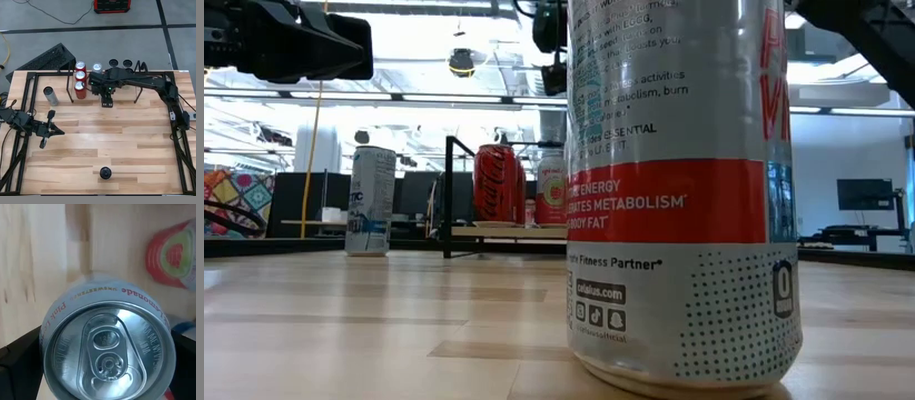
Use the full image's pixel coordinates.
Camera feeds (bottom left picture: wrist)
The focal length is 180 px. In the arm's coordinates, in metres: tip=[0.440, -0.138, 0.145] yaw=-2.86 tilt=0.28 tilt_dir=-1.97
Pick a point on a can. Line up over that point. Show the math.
Can: pixel (108, 347)
Going straight down, the gripper lands at: (102, 332)
Offset right in the picture ≈ -0.006 m, ignoring height (the point only appears right of the landing spot because of the viewpoint)
Offset up in the picture ≈ 0.003 m
Picture right, in the arm's axes = (cos(yaw), sin(yaw)) = (cos(-2.86), sin(-2.86)) = (-0.961, -0.278)
Picture up, in the arm's axes = (-sin(yaw), cos(yaw)) = (0.278, -0.961)
Move = offset right × picture right + offset up × picture up = -0.006 × (-0.961, -0.278) + 0.003 × (0.278, -0.961) = (0.007, -0.001) m
New position = tip + move = (0.440, -0.138) + (0.007, -0.001) = (0.447, -0.139) m
Length of the move = √(0.007² + (-0.001)²) = 0.007 m
Lined up to begin with (within 0.02 m)? 0.007 < 0.02, so yes
